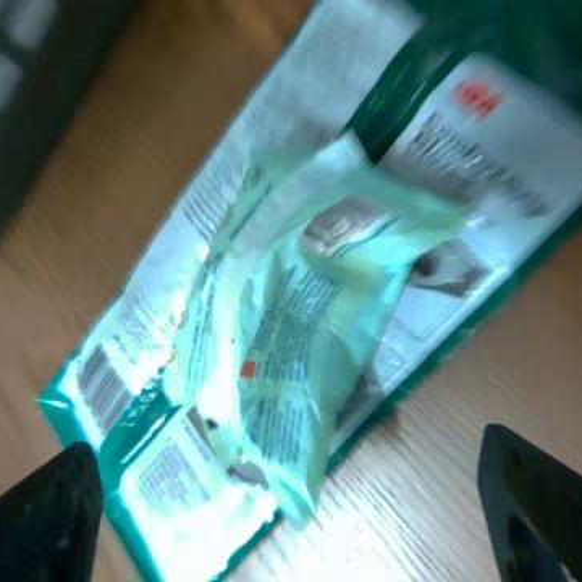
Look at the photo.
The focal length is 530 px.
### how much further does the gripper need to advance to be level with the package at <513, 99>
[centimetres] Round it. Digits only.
11

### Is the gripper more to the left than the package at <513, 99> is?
Yes.

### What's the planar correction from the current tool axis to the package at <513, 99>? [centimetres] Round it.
8 to the right / 6 up

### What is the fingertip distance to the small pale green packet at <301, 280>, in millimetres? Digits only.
85

